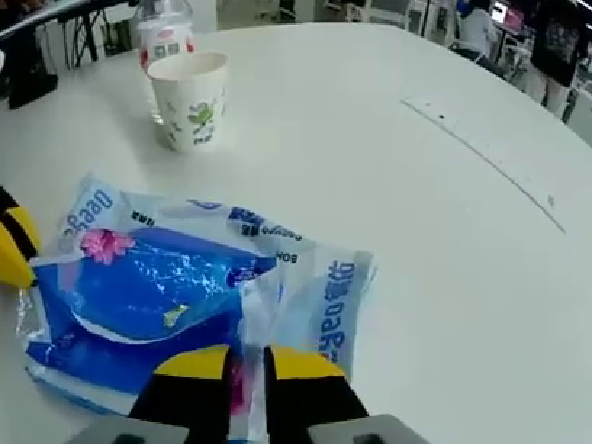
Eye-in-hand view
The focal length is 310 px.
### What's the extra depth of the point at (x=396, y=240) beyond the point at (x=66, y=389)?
12.1 centimetres

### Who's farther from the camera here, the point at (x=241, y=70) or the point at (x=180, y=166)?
The point at (x=241, y=70)

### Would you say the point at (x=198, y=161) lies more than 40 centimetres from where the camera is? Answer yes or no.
No

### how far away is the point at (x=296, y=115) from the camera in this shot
33.4 centimetres

